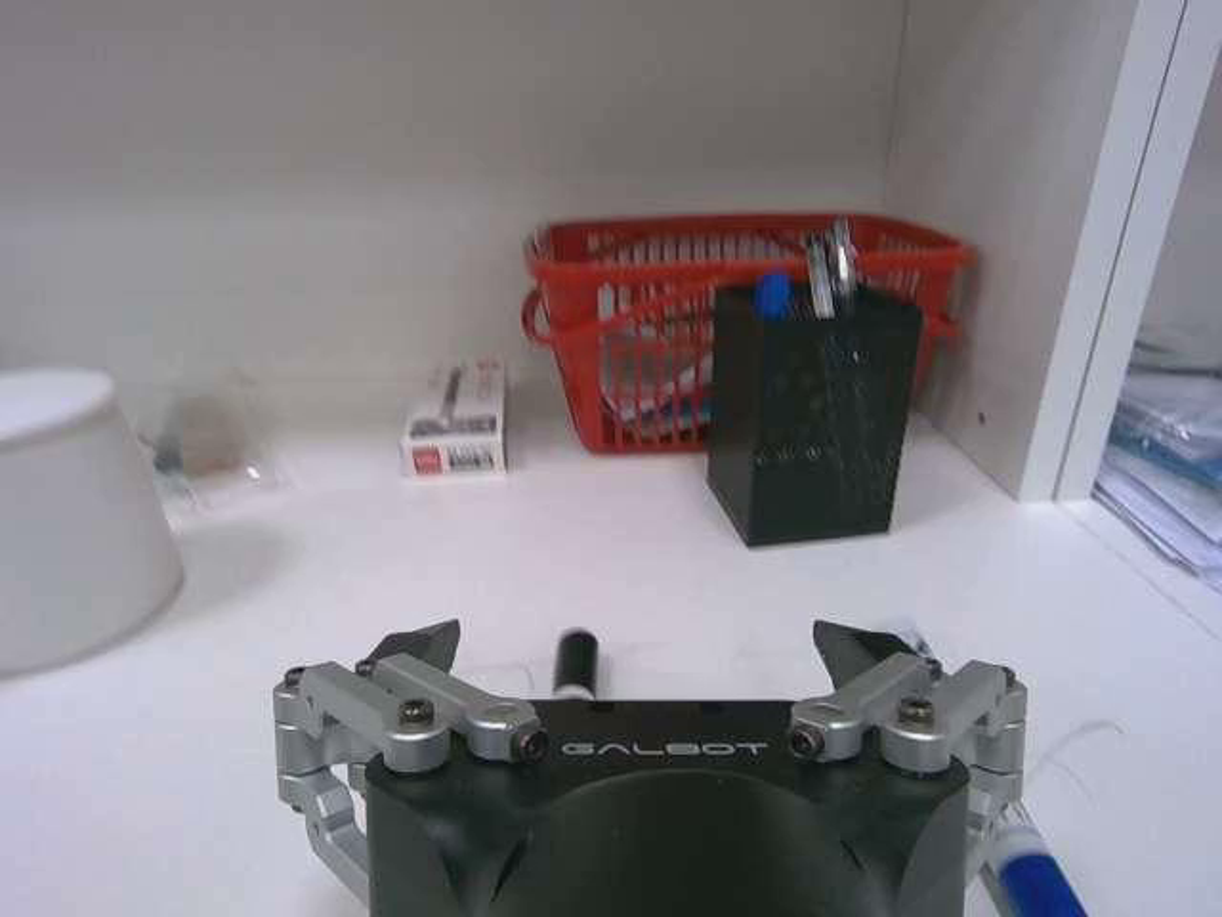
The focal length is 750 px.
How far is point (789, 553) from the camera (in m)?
0.348
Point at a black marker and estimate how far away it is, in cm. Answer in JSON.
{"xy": [575, 661], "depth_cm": 26.1}
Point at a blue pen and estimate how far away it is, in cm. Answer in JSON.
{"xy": [1032, 885], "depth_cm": 18.4}
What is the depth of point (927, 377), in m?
0.479
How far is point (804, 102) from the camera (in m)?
0.515
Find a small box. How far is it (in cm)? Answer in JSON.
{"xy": [461, 413], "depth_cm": 45.5}
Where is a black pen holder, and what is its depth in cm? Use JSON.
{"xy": [816, 409], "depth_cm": 32.5}
